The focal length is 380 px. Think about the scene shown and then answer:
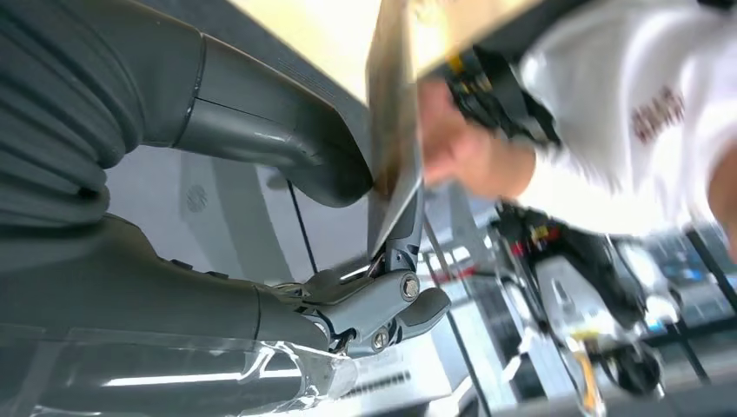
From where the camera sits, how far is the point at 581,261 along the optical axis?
1.60 m

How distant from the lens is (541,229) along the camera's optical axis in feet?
5.66

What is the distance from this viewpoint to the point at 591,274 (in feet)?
5.15

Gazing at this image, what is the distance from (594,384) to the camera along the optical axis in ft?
5.04

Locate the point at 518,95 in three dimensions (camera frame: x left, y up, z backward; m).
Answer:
(-0.377, 0.295, -0.930)

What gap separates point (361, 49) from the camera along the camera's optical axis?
48.1cm

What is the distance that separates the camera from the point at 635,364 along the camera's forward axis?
5.069ft

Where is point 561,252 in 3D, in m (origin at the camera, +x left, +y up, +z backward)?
(-0.862, -0.173, -1.650)

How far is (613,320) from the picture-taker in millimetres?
1492

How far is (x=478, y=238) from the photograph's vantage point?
12.051 ft

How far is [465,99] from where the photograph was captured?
2.04m

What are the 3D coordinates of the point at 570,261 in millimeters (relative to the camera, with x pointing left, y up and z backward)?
(-885, -208, -1621)
